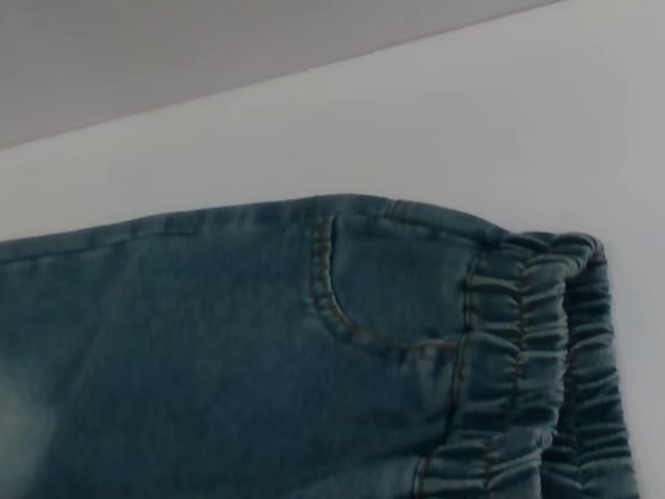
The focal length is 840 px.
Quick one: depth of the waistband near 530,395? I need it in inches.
12.1 inches
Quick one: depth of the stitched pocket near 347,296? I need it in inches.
14.8 inches
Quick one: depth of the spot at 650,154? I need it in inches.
14.2 inches
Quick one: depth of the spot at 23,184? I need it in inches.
21.1 inches
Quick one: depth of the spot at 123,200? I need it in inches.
19.3 inches
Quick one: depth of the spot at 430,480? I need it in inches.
11.4 inches
